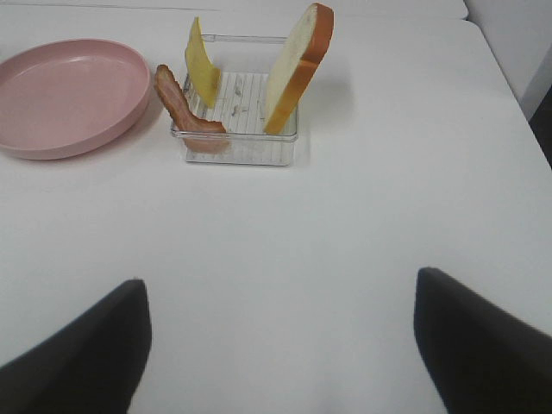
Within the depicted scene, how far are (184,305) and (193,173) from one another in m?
0.154

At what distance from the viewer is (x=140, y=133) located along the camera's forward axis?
51.0 cm

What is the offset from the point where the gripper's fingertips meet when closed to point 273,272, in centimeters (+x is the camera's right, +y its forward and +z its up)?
(-0.2, 27.1, -4.3)

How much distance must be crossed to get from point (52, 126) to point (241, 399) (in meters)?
0.378

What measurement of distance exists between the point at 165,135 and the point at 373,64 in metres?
0.303

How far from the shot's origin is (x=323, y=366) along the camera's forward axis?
0.338m

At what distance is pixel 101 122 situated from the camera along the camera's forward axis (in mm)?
512

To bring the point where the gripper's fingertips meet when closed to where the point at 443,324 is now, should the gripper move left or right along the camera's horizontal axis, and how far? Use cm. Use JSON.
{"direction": "right", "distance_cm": 3.9}

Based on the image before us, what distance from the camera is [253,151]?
46.2 cm

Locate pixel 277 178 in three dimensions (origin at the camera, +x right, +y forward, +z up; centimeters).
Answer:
(0.1, 46.6, 1.4)

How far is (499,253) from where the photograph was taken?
40.7 centimetres

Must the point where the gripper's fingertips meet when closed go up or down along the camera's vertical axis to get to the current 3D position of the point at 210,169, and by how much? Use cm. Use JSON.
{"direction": "up", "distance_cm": 5.5}

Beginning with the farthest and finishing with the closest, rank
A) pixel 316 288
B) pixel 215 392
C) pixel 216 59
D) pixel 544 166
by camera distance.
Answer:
pixel 216 59 > pixel 544 166 > pixel 316 288 > pixel 215 392

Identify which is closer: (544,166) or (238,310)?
(238,310)

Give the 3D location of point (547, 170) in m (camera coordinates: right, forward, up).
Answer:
(0.296, 0.476, 0.023)

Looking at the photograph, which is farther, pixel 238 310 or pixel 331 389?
pixel 238 310

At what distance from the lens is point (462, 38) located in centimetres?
64.5

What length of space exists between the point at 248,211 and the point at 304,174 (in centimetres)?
7.7

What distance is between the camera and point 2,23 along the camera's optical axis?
2.160 feet

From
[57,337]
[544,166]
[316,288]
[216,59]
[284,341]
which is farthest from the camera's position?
[216,59]

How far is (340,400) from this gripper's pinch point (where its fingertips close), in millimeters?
241

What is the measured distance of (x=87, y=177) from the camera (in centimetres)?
46.4

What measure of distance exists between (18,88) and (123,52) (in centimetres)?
13.7

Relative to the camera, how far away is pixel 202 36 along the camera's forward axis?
558mm

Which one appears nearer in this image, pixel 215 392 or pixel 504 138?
pixel 215 392

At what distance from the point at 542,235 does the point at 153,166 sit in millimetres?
401

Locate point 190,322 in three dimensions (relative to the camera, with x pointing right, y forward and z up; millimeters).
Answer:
(-72, 361, -109)
